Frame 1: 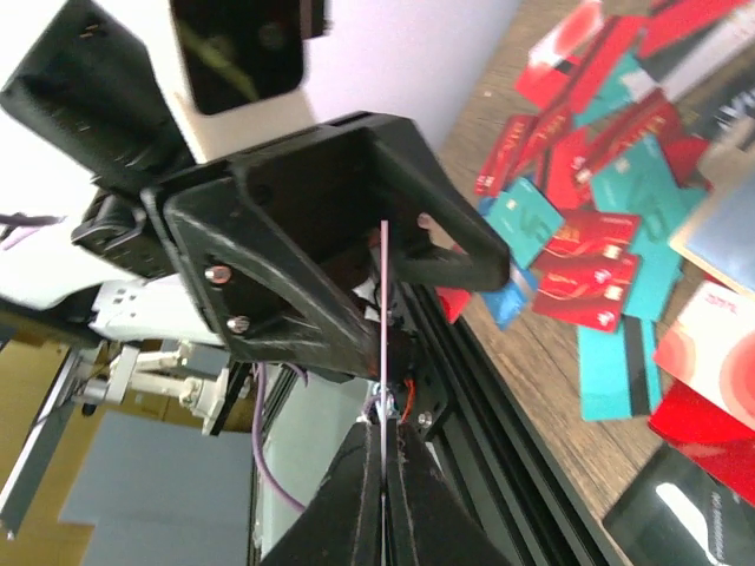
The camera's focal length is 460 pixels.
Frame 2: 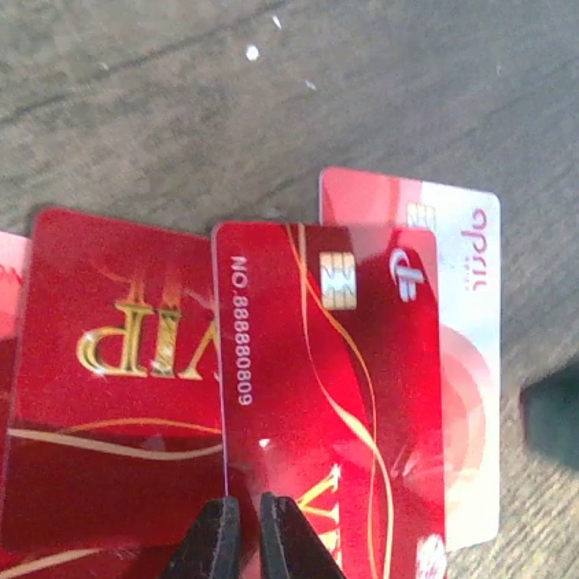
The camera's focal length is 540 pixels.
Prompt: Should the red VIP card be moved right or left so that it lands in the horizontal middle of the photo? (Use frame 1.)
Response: Left.

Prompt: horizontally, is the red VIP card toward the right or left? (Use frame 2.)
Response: Left.

